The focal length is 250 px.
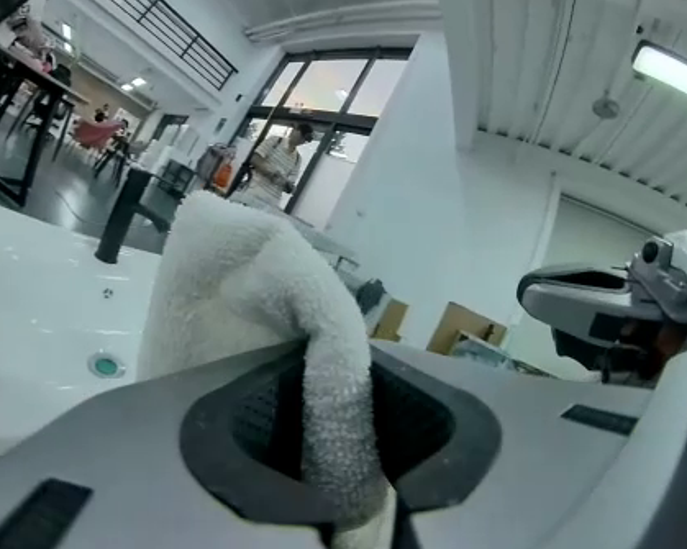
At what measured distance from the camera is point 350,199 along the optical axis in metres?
3.209

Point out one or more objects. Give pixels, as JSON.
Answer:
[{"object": "cloth", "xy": [276, 294]}]

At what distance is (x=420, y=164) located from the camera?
114.41 inches

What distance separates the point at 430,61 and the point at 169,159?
5.812 metres

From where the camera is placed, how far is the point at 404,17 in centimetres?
294.2

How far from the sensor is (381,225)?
3.059m

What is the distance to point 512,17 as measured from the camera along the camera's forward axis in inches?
39.68

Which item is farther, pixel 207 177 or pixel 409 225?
pixel 207 177

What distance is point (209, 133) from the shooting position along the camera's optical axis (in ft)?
15.302

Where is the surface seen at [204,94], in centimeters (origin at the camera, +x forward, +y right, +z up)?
(439.5, -337.5, 418.1)

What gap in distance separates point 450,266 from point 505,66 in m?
2.127

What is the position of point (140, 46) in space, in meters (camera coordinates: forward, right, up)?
(2.718, -4.166, 4.358)

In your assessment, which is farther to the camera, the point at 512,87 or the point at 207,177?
the point at 207,177

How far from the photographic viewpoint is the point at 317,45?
12.847ft

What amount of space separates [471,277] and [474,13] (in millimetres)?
2487

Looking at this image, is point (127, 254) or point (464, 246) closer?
point (127, 254)

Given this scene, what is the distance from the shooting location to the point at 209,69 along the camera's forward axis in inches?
163.44

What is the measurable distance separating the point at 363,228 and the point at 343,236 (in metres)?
0.281
